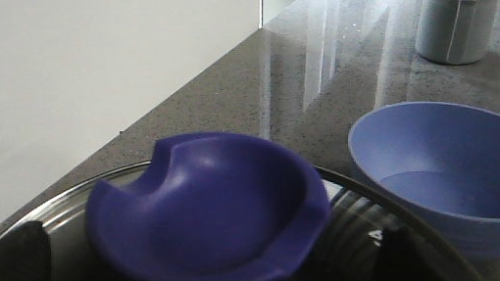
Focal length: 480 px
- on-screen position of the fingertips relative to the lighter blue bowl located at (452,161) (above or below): Below
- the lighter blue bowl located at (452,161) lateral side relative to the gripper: Right
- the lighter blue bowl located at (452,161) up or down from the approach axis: Down
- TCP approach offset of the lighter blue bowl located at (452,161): 28.2 cm
